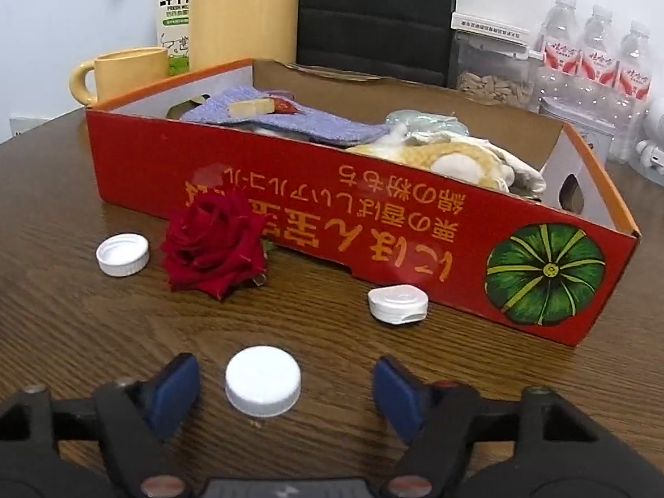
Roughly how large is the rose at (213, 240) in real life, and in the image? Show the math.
Physical span ≈ 5.3 cm
Edges: (213, 191), (213, 296)
Span in pixels = 296 - 191 = 105 px
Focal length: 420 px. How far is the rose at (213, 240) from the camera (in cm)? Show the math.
Distance from the camera = focal length * physical span / span in pixels = 420 * 5.3 / 105 = 21.2 cm
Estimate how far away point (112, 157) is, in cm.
25.3
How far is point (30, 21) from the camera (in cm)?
84.4
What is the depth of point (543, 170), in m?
0.333
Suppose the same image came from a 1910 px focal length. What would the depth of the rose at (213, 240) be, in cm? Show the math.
Distance from the camera = focal length * physical span / span in pixels = 1910 * 5.3 / 105 = 96.4 cm
